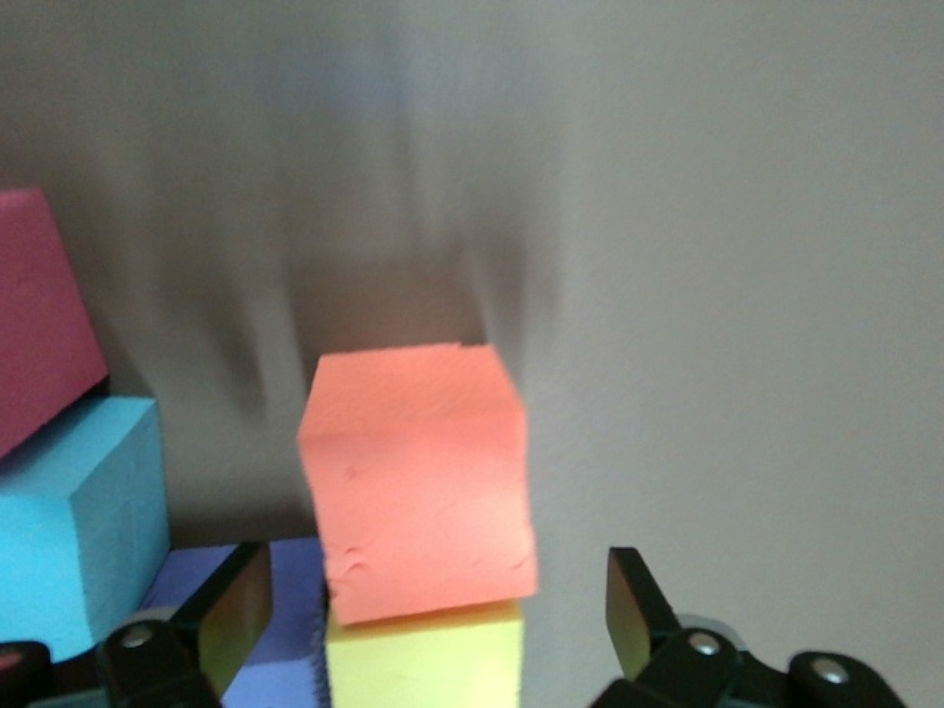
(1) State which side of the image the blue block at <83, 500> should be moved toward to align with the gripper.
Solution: right
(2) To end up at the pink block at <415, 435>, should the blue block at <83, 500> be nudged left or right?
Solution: right
